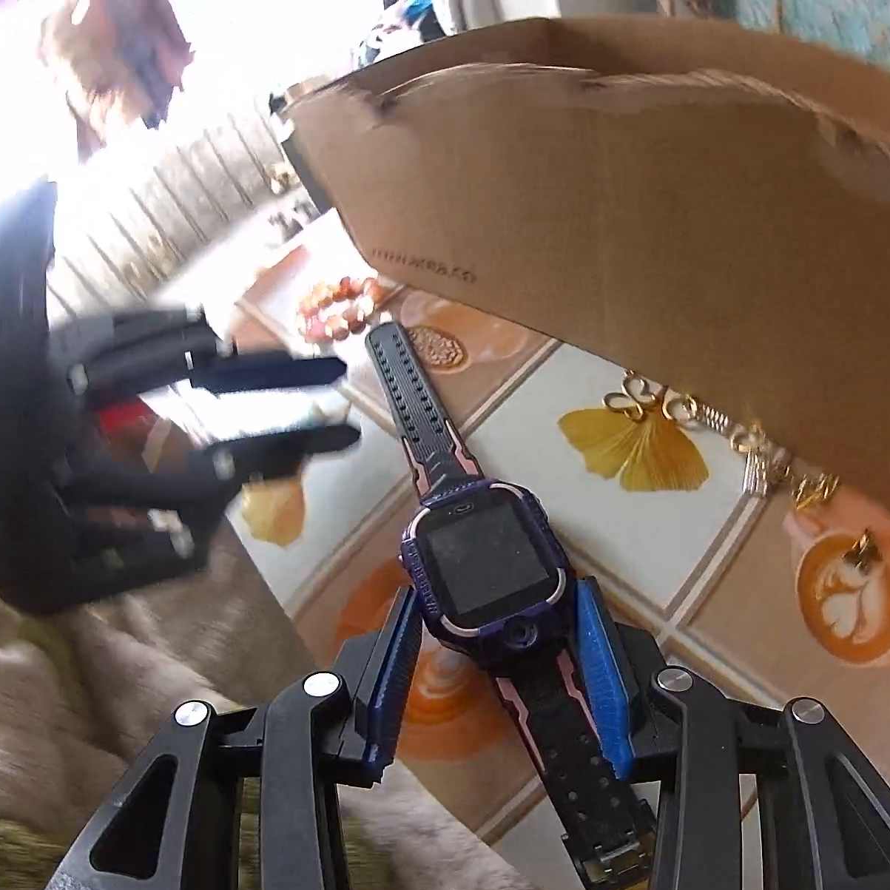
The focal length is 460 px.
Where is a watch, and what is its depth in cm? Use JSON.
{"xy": [484, 559], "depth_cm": 10.0}
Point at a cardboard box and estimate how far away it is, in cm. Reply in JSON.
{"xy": [776, 228], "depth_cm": 6.8}
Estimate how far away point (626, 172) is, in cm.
8.1
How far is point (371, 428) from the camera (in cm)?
14.6
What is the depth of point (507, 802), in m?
0.08
